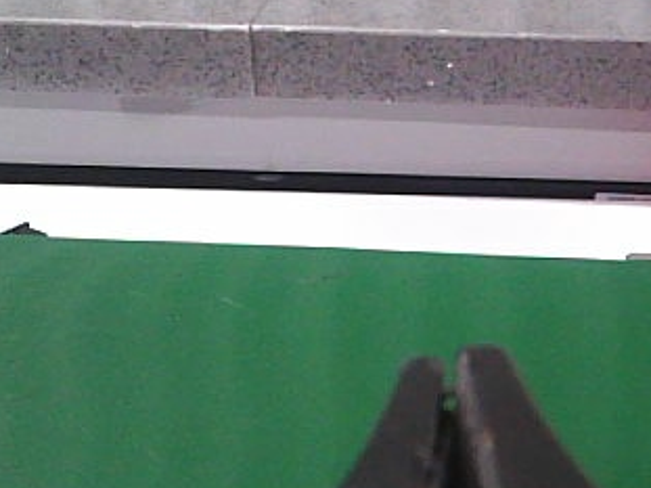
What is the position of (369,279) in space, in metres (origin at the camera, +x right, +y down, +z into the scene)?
(0.015, 0.012, 0.352)

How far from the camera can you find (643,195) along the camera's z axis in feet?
1.750

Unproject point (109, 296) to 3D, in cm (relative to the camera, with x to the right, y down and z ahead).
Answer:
(-7.0, 1.6, 35.2)

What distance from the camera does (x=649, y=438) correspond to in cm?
27.7

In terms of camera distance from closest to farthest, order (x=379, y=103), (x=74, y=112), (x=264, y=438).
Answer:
(x=264, y=438)
(x=379, y=103)
(x=74, y=112)

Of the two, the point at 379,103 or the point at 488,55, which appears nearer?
the point at 488,55

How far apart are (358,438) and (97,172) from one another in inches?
13.12

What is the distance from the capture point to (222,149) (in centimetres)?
55.7

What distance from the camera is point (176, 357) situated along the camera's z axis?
0.321 meters

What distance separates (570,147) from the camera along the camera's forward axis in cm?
52.5

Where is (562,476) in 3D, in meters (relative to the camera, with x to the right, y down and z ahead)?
(0.019, 0.019, 0.085)

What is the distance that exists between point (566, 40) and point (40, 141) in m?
0.284

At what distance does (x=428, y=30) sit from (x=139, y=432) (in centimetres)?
27.0

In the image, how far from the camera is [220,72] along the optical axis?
519 mm

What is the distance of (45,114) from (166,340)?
0.269 meters

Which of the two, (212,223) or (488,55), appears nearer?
(488,55)

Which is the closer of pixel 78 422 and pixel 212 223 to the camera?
pixel 78 422

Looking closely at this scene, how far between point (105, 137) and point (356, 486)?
0.496 meters

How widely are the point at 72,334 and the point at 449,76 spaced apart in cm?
24.1

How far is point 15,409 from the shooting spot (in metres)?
0.305

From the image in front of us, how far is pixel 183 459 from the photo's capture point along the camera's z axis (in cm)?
28.2

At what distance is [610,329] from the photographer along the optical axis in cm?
32.0

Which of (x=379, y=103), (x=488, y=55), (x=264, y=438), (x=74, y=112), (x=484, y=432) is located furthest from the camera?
(x=74, y=112)
